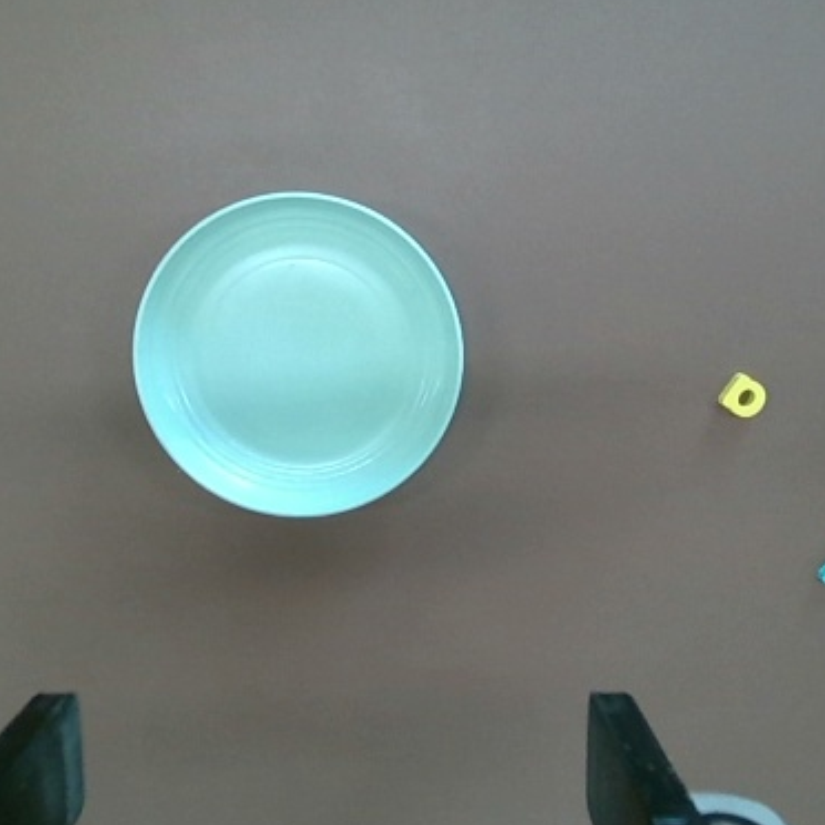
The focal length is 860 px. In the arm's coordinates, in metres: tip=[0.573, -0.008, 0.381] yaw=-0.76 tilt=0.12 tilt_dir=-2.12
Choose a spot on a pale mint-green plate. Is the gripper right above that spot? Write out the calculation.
Pale mint-green plate: at (298, 342)
Where the gripper would land: (357, 361)
Gap right in the image: about -0.036 m
Gap up in the image: about 0.012 m
Image right, in the arm's axes = (cos(yaw), sin(yaw)) = (cos(-0.76), sin(-0.76)) = (0.725, -0.689)
Image up, in the arm's axes = (-sin(yaw), cos(yaw)) = (0.689, 0.725)
Move = gap right * image right + gap up * image up = -0.036 * (0.725, -0.689) + 0.012 * (0.689, 0.725) = (-0.018, 0.034) m
New position = tip + move = (0.573, -0.008) + (-0.018, 0.034) = (0.555, 0.026) m
Distance to move = sqrt((-0.018)^2 + 0.034^2) = 0.038 m
Lined up (within 0.02 m)? 0.038 >= 0.02, so no
